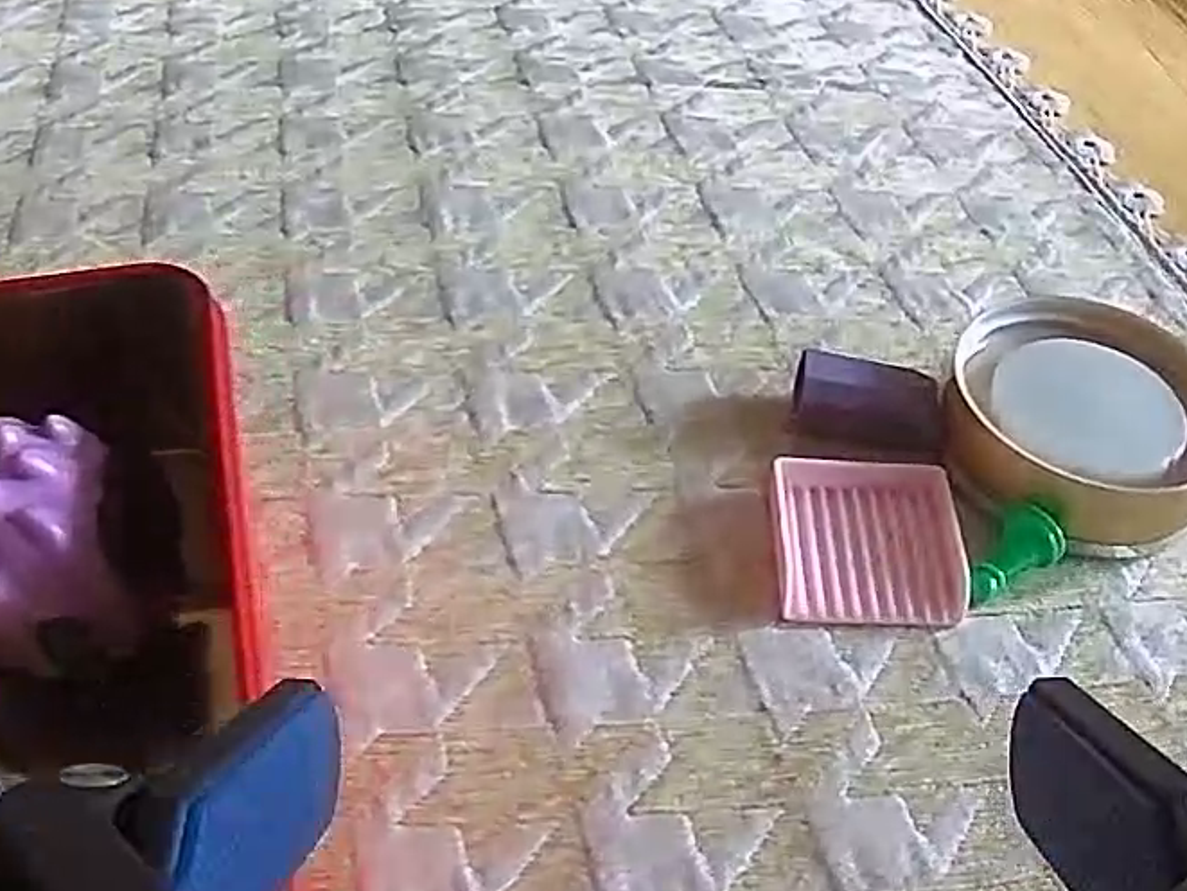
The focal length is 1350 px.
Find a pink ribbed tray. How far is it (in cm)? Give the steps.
Pixel: (866, 541)
Opposite edges: (776, 542), (963, 542)
Apparent size = 963 − 776 = 187 px
Actual size ≈ 4.4 cm
Depth = focal length × actual size / apparent size = 1350 × 4.4 / 187 = 31.8 cm
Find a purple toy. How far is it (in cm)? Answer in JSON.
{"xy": [8, 557], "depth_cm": 22.2}
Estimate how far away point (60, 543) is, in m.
0.226
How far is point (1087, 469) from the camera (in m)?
0.314
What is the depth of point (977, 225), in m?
0.430
